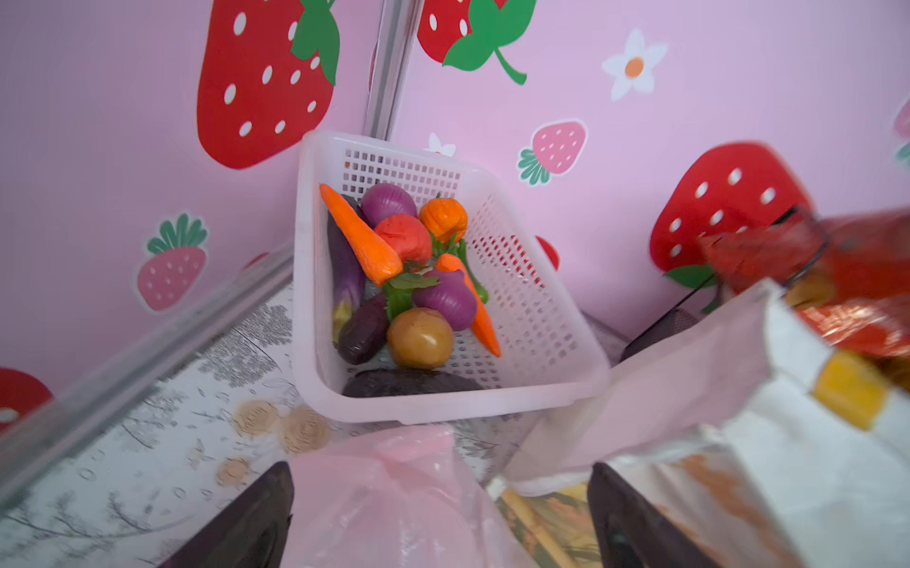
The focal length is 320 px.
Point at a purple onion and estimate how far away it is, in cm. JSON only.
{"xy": [450, 298], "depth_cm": 32.5}
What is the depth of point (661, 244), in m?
0.454
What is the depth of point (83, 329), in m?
0.243
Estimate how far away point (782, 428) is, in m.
0.213
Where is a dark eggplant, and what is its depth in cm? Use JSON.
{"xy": [371, 383], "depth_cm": 26.2}
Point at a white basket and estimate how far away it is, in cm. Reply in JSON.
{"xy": [551, 369], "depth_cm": 31.8}
